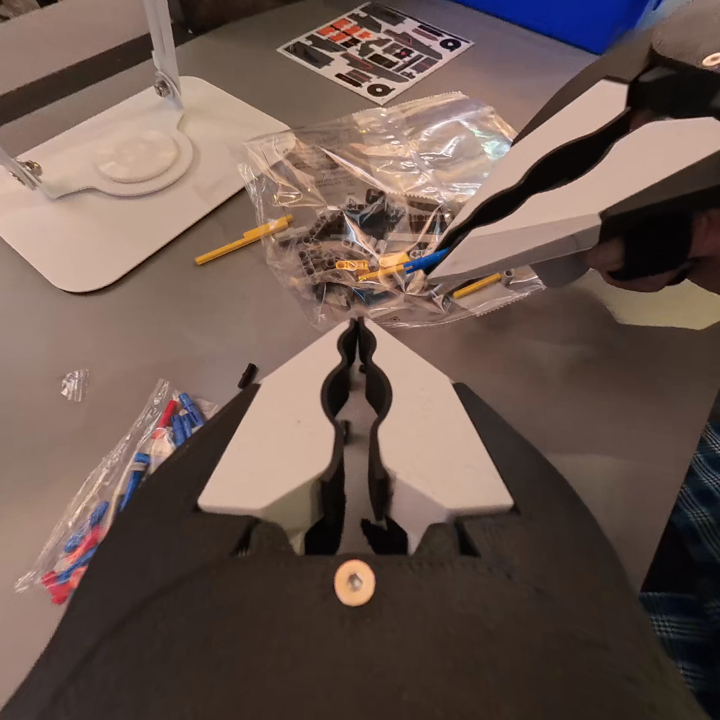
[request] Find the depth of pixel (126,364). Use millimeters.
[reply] It's 202 mm away.
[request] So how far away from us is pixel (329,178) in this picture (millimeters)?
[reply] 254 mm, roughly.
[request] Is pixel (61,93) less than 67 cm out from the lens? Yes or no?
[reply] Yes
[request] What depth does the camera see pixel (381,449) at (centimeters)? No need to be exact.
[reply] Roughly 8 cm.
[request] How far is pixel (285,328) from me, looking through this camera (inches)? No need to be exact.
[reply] Roughly 8 in.
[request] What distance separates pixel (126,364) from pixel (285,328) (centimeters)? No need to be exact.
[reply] The distance is about 10 cm.
